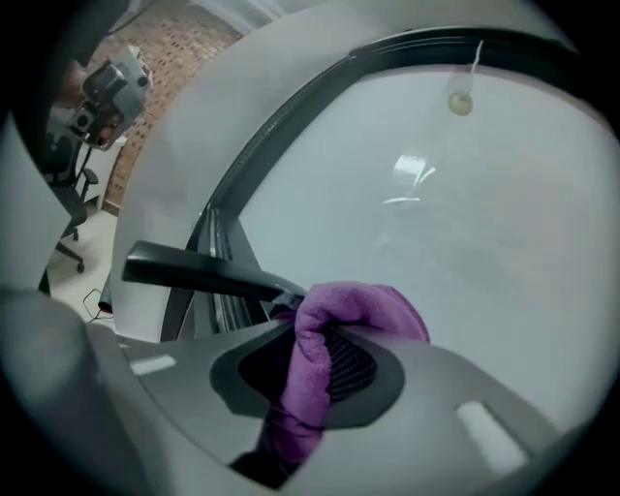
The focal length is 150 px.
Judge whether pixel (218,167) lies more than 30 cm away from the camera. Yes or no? Yes
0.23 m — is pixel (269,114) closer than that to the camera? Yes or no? No
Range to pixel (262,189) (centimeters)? Approx. 38.1 cm
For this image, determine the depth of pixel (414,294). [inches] Approx. 4.5 in
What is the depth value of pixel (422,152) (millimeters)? Approx. 149 mm
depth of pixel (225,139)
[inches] Approx. 14.2 in
